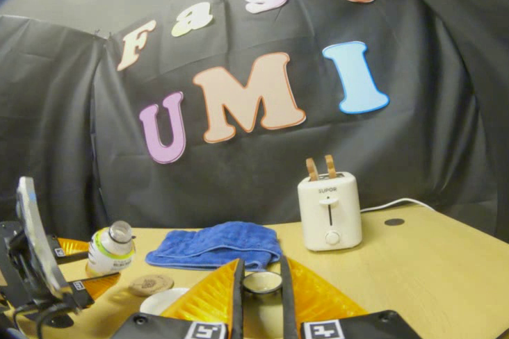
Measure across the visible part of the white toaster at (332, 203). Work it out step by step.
Actual span ≈ 12.2 cm
Edges: (298, 207), (359, 200)
Span in pixels = √((359 − 298)² + (207 − 200)²) = 61 px
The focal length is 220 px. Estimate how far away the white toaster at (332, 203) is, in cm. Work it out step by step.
Distance from the camera = focal length × actual span ÷ span in pixels = 220 × 12.2 ÷ 61 = 44.0 cm
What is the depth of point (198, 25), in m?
0.84
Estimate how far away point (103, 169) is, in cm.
93.9
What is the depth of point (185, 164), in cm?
84.8
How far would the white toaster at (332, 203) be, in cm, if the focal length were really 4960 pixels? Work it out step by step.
Distance from the camera = focal length × actual span ÷ span in pixels = 4960 × 12.2 ÷ 61 = 992.0 cm
